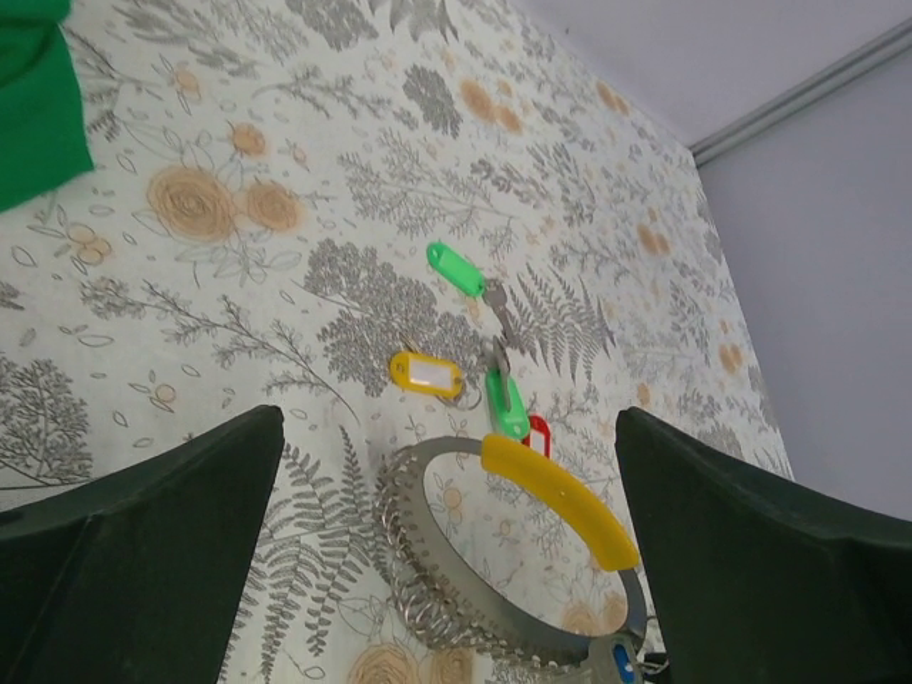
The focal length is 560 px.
estimated depth of the yellow tag located at <416, 371> - 310 mm
the red tag located at <539, 433> distance from lens - 368 mm
width of the yellow tag located at <416, 371> - 21 mm
range to the green tag located at <510, 421> - 343 mm
depth of the green-tagged key located at <460, 271> - 366 mm
